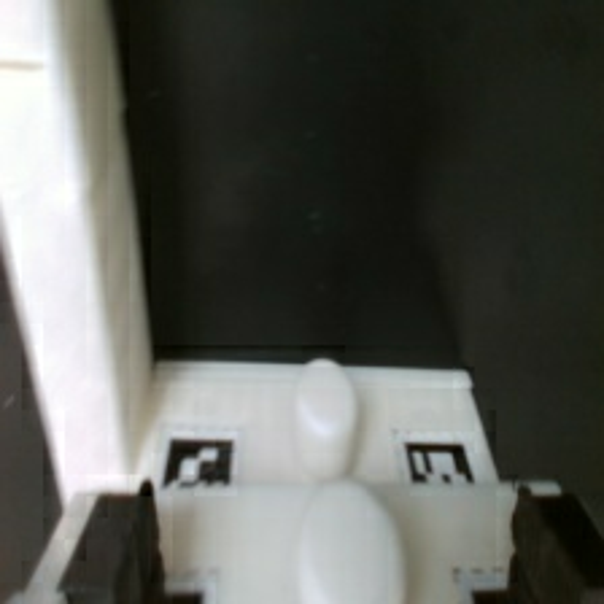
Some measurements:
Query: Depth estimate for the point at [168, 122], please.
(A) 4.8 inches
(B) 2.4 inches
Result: A
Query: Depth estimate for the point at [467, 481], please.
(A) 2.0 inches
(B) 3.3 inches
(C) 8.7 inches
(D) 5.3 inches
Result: D
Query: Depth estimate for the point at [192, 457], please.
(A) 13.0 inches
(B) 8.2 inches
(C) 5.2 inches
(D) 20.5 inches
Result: C
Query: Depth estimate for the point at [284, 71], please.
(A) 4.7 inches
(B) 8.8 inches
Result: A
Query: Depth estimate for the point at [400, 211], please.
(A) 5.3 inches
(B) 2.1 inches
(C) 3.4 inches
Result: A
